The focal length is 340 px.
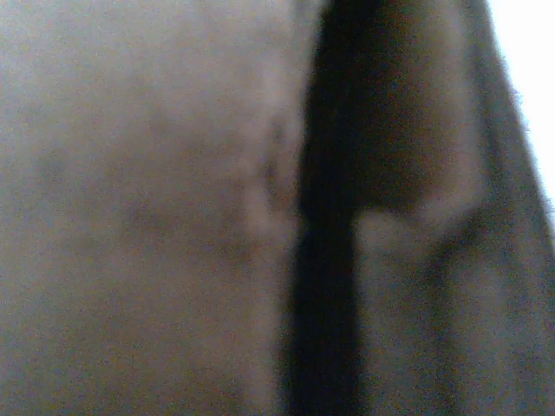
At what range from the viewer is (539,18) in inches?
8.44

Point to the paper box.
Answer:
(131, 217)

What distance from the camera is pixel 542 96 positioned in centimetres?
19.8
